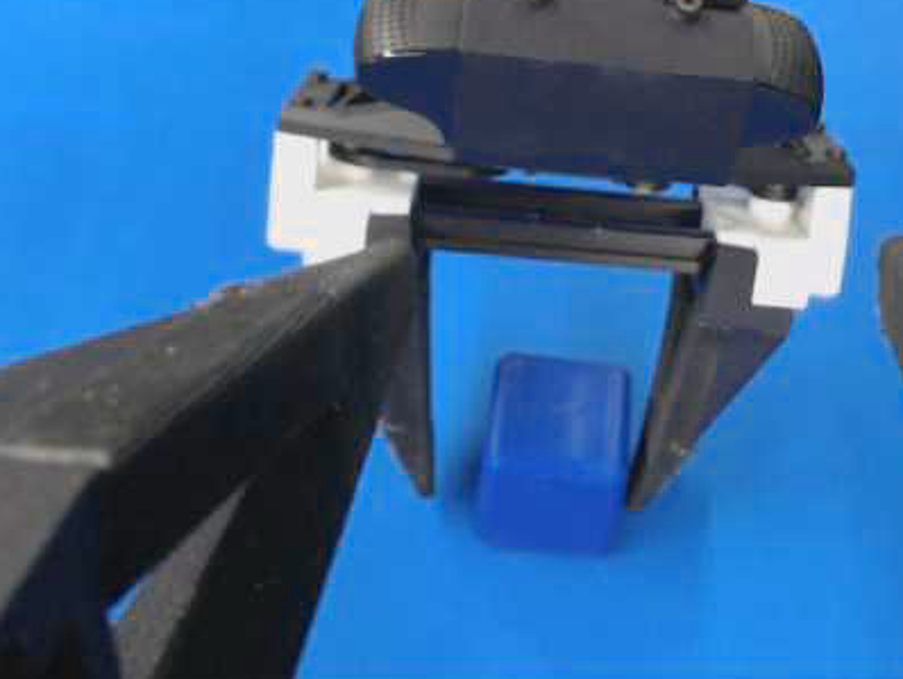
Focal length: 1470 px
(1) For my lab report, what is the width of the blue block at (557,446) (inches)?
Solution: 1.5 in
